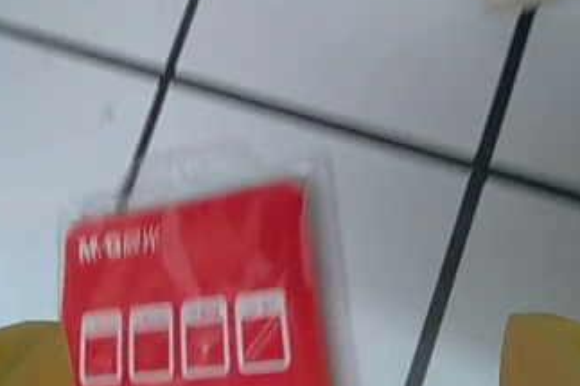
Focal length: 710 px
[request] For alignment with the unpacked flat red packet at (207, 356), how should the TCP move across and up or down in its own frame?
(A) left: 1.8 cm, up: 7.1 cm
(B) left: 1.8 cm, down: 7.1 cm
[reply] (B) left: 1.8 cm, down: 7.1 cm
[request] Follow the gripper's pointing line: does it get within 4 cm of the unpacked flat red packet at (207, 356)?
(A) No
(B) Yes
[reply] (A) No
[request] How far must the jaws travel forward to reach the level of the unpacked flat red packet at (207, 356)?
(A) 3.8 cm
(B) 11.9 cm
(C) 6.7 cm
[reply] (C) 6.7 cm
